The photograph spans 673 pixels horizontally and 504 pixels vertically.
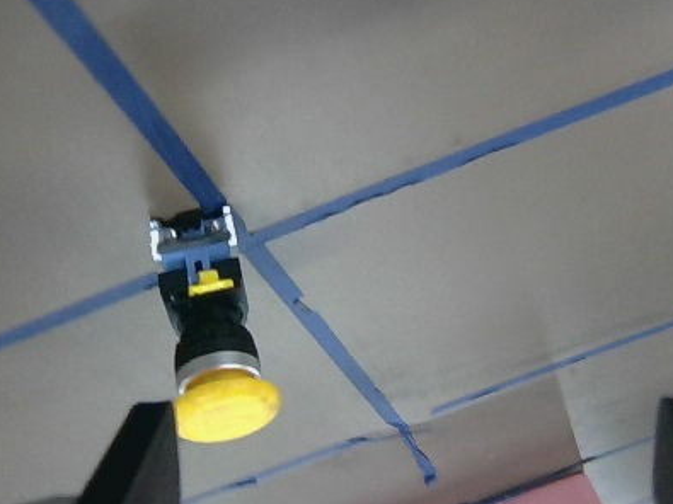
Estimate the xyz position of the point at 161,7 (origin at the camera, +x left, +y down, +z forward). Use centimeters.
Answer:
(4.9, -6.9, 22.2)

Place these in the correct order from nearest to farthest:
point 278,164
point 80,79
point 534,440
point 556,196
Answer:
point 80,79, point 278,164, point 556,196, point 534,440

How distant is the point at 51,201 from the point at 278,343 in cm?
12.8

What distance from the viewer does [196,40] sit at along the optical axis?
23.2 cm

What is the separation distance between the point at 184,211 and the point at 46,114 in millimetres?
61

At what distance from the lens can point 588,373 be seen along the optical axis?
0.464 m

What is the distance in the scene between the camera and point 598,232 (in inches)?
13.98

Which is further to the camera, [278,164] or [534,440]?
[534,440]

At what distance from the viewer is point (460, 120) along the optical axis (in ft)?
0.926

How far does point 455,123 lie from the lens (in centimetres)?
28.3

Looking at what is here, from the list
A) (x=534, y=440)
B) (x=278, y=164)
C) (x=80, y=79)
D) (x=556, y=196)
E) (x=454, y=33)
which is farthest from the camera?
(x=534, y=440)

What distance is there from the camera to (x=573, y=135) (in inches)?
11.94

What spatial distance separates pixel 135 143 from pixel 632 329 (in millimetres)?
299

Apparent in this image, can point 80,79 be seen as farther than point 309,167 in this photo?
No

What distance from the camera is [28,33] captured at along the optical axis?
21.7 centimetres

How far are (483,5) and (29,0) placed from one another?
0.133 metres

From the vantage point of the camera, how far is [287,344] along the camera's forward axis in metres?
0.359

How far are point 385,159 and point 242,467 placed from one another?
0.753 feet

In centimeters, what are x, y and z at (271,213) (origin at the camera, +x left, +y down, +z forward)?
(2.4, -1.4, 29.3)

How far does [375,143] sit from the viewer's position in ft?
0.920

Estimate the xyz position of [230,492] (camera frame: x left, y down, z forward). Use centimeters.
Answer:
(6.1, 13.9, 46.7)

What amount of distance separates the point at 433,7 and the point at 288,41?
4.6 centimetres

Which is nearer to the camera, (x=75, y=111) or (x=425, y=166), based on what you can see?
(x=75, y=111)
